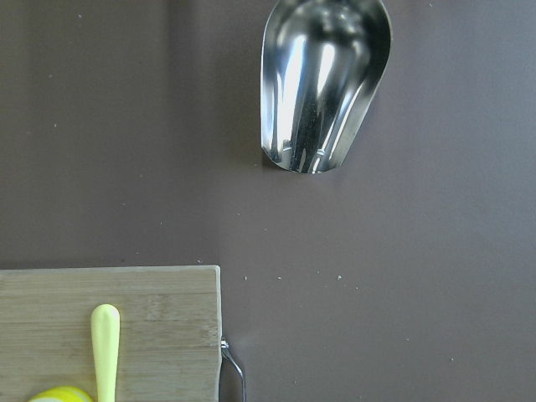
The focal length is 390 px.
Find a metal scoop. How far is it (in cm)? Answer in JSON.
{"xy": [327, 48], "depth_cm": 31.6}
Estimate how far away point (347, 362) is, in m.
0.340
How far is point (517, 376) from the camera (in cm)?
34.1
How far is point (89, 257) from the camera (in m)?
0.337
